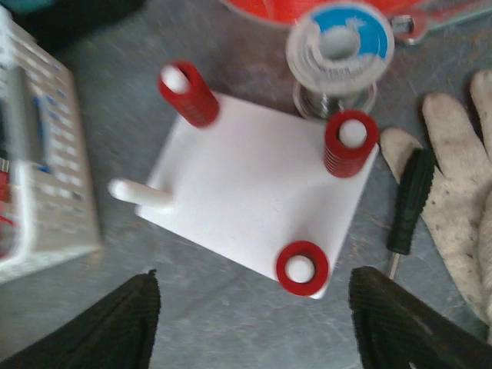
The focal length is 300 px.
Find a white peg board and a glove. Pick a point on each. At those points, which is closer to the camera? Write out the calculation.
White peg board: pixel (250, 184), depth ≈ 22.9 cm
Glove: pixel (453, 211), depth ≈ 20.1 cm
Compare the depths: 20.1 < 22.9
Closer to the camera: glove
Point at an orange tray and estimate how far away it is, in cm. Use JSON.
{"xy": [277, 11], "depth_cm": 24.5}
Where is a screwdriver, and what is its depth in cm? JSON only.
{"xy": [416, 182], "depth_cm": 19.9}
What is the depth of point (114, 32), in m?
0.30
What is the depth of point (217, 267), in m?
0.24
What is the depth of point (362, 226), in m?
0.22
